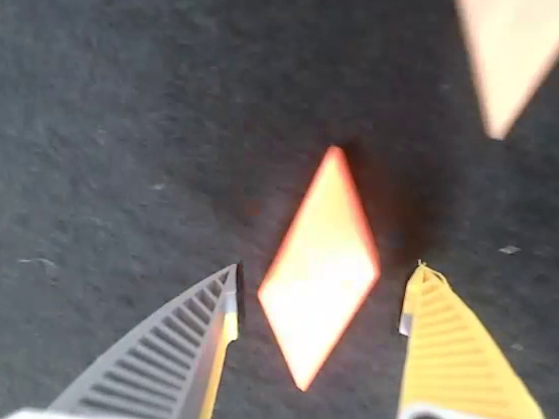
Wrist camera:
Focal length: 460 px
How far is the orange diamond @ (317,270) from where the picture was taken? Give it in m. 0.131
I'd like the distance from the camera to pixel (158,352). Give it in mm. 93
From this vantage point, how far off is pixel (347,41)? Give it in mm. 109
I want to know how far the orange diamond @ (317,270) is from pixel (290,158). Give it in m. 0.033
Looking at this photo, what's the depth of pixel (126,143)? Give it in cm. 13.3
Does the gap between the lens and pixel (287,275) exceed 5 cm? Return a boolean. true
